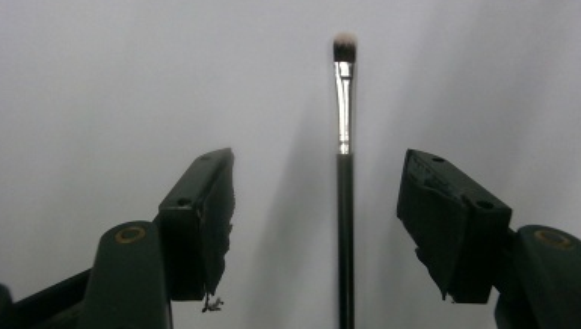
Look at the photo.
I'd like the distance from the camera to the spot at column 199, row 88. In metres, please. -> Somewhere near 0.16 metres.
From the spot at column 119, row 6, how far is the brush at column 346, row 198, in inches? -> Roughly 6 inches.
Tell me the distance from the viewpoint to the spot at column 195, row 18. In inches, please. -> It's 6 inches away.
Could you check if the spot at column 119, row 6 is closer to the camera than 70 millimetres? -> no
